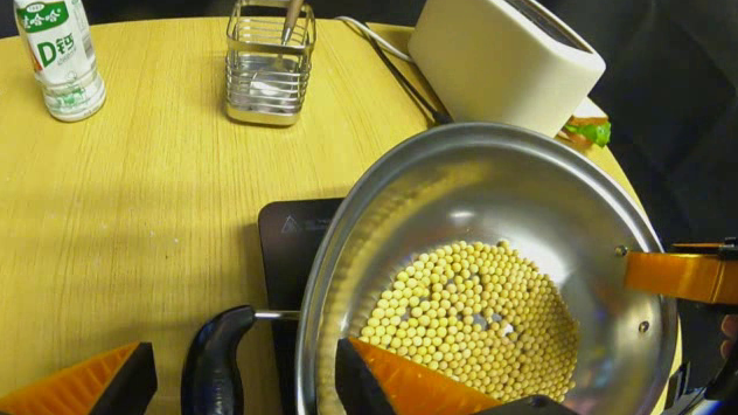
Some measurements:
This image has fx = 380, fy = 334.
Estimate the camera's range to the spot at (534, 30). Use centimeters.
28.3 centimeters.
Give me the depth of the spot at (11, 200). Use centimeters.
20.6 centimeters.
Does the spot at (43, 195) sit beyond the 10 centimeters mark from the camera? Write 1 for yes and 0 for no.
1
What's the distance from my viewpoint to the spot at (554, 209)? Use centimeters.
26.8 centimeters.
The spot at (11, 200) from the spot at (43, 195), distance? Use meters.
0.034 meters.
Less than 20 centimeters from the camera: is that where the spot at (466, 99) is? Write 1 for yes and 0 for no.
0
